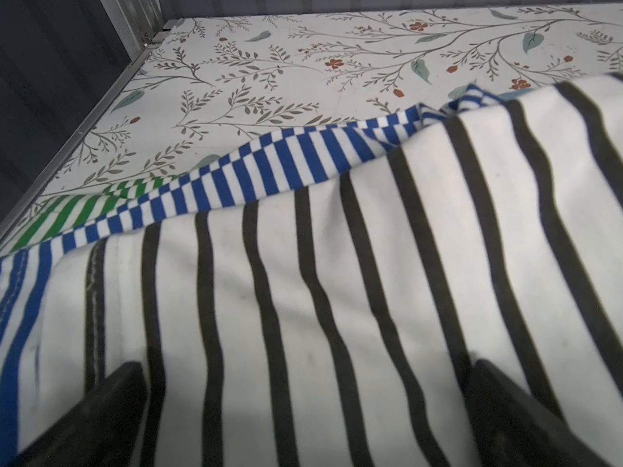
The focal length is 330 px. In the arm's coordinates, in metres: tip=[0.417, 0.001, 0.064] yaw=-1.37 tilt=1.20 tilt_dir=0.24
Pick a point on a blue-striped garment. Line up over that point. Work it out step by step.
Blue-striped garment: pixel (241, 169)
Going straight down, the gripper lands at: (303, 378)
Offset right in the image ~ -0.022 m
Offset up in the image ~ 0.067 m
Image right, in the arm's axes = (cos(yaw), sin(yaw)) = (cos(-1.37), sin(-1.37)) = (0.199, -0.980)
Image up, in the arm's axes = (-sin(yaw), cos(yaw)) = (0.980, 0.199)
Move = offset right * image right + offset up * image up = -0.022 * (0.199, -0.980) + 0.067 * (0.980, 0.199) = (0.061, 0.035) m
New position = tip + move = (0.417, 0.001) + (0.061, 0.035) = (0.478, 0.036) m
Length of the move = sqrt(0.061**2 + 0.035**2) = 0.070 m
Lined up before moving (within 0.02 m)? 0.070 >= 0.02, so no
